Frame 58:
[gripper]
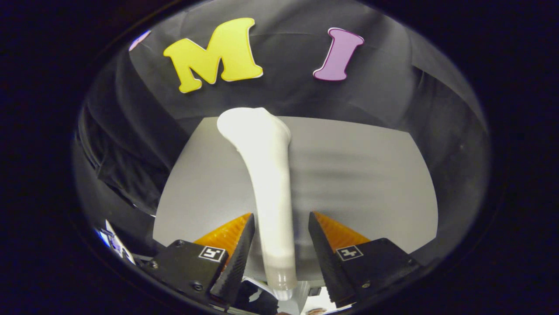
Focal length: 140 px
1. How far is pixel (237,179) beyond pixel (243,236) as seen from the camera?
approximately 9.5 cm
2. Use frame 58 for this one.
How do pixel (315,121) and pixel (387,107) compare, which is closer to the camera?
pixel (315,121)
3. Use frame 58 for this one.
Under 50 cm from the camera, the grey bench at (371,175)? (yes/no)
yes
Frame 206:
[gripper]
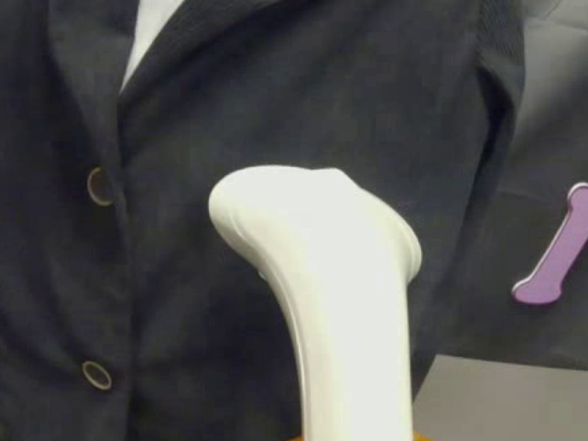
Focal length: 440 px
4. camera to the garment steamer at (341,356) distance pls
approximately 11.3 cm
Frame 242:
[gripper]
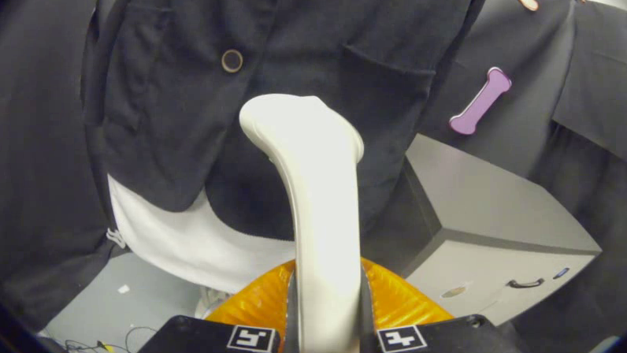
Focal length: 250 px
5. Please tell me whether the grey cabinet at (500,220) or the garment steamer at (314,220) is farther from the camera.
the grey cabinet
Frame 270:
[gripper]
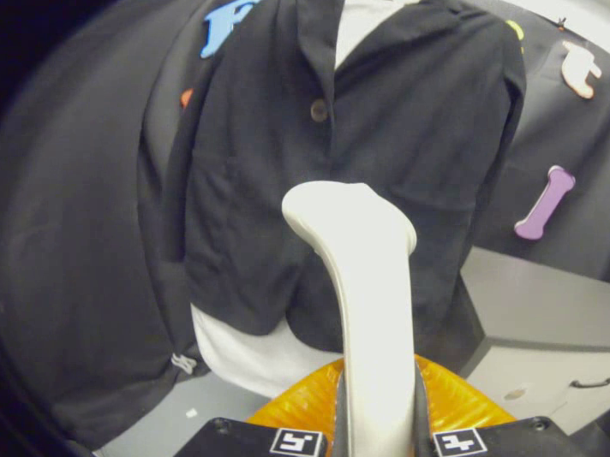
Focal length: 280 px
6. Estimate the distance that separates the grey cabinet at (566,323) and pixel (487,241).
approximately 58.4 cm
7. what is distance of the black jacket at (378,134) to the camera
approximately 26.2 cm
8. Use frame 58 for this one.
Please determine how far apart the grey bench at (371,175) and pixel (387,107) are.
approximately 59.4 cm
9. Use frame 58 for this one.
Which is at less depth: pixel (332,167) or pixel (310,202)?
pixel (310,202)
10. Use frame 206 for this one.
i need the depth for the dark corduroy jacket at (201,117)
approximately 22.3 cm
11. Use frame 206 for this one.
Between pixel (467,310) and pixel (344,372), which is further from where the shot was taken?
pixel (467,310)
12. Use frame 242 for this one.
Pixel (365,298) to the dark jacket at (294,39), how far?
approximately 21.4 cm
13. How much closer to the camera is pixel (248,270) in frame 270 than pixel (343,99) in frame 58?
25.8 cm
